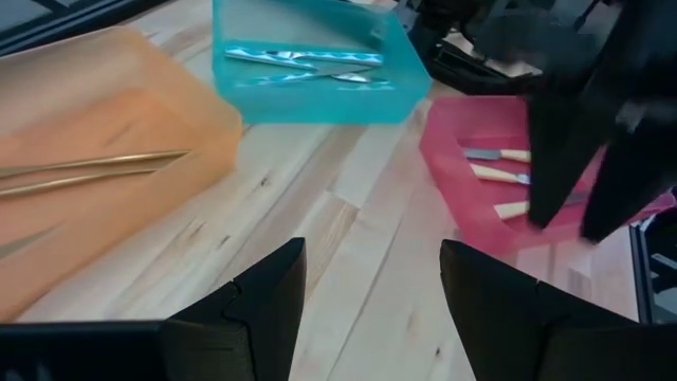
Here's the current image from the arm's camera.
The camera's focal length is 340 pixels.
Query: How far apart, point to point, are the surface at <126, 105> and the surface at <513, 225> (centimetres)?
Result: 44.8 cm.
Query: does the surface at <513, 225> exceed 30 cm in distance from the camera
Result: Yes.
Query: Where along the depth axis is the surface at <138, 112>, counting from the camera (centimetres)?
Result: 36.7 cm.
Query: Hey, which is nearer the camera, the surface at <126, 105> or the surface at <376, 357>?
Result: The surface at <376, 357>.
Query: Camera distance of the surface at <303, 344> (centimetres)?
Result: 27.2 cm.
Query: Give me the range from the camera to the surface at <441, 23>. (Unit: centimetres)
Result: 49.1 cm.
